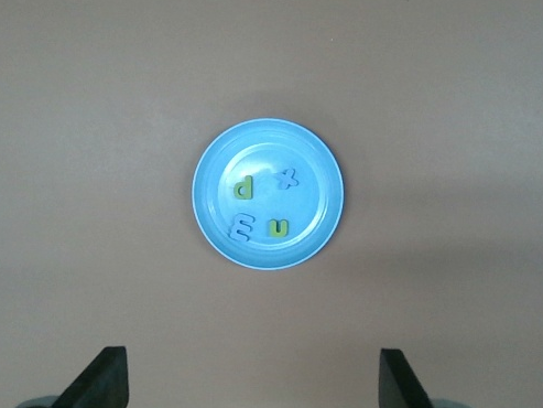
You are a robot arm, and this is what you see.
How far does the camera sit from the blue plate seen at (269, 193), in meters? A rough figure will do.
Depth: 0.58 meters.
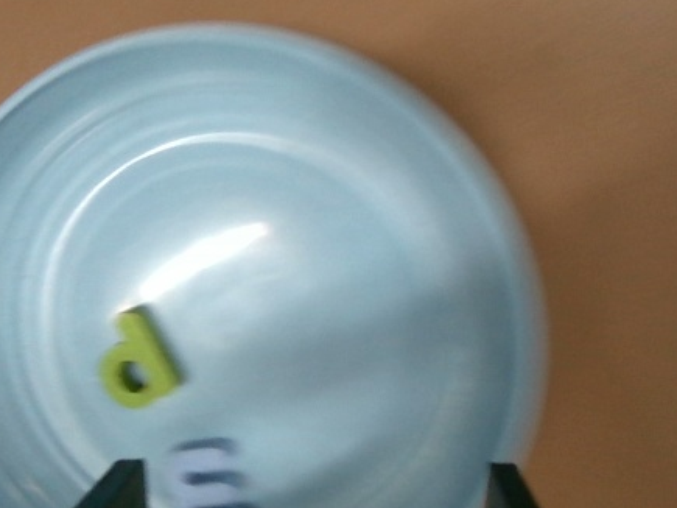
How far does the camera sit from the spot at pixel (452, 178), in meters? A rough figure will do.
Depth: 0.18 meters.
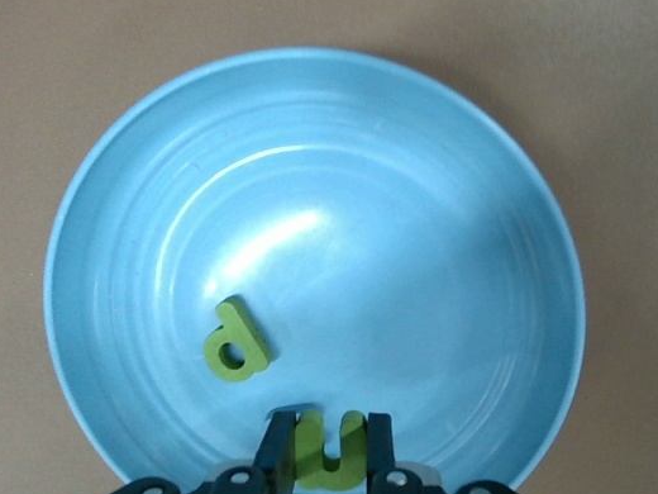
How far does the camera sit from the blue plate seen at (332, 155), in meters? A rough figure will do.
Depth: 0.19 meters.
